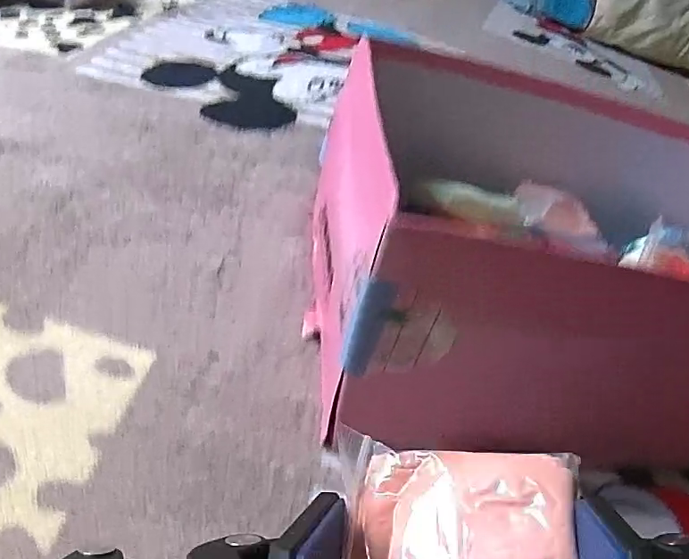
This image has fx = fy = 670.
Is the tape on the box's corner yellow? No, it's blue.
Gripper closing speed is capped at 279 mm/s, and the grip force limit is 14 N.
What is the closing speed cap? The gripper closing speed is capped at 279 mm/s.
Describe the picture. A gripper holds a pink packet in clear wrapping in front of an open pink box of colorful wrapped items, on a greyish surface with cartoon and cheese-like designs.
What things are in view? A pink open box with wrapped items inside, a clear-wrapped pink packet, gripper fingers, and a patterned carpet or mat with cartoon designs.
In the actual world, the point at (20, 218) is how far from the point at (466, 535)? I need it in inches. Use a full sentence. The real-world distance between the point at (20, 218) and the point at (466, 535) is approximately 11.5 inches.
